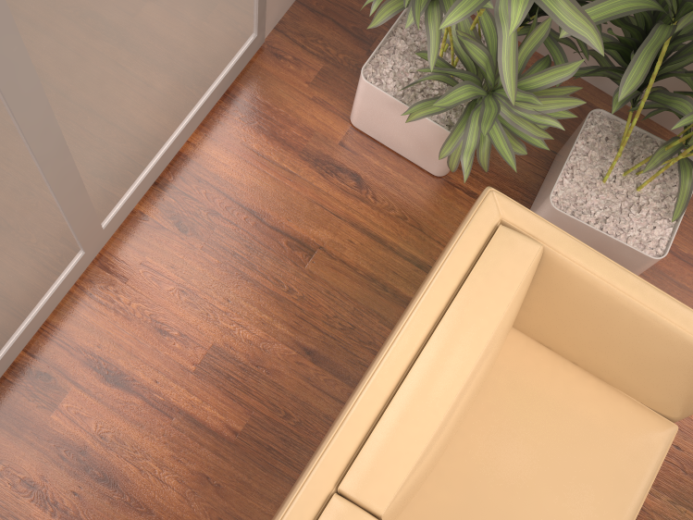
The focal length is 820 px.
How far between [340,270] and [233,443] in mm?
710

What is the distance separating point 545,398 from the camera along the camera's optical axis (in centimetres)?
238

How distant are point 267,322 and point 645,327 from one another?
1.23 m

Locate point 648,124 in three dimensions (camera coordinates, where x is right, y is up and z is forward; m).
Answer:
(1.16, 0.52, 3.24)

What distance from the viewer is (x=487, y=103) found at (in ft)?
8.11

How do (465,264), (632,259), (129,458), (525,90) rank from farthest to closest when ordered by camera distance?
(632,259), (129,458), (525,90), (465,264)

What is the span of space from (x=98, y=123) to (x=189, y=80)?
1.65 ft

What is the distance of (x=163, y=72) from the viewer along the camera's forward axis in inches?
97.6

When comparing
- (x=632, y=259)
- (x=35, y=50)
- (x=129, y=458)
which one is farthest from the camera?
(x=632, y=259)

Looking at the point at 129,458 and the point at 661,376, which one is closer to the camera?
the point at 661,376

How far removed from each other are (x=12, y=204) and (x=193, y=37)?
2.66ft

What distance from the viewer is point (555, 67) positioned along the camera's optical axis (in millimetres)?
2313

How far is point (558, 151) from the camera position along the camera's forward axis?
315 centimetres

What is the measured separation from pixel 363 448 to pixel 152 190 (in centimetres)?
144

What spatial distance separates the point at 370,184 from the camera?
119 inches

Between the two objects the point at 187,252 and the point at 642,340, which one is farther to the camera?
the point at 187,252

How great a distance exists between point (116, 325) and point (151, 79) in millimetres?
827

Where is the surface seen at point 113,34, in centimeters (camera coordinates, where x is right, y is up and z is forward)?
(-59, 56, 208)

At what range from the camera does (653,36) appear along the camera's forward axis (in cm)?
211

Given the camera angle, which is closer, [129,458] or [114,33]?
[114,33]

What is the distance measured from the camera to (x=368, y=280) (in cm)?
288

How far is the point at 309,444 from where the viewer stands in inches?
105

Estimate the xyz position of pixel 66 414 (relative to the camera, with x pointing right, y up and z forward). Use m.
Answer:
(-0.91, -0.50, 2.59)
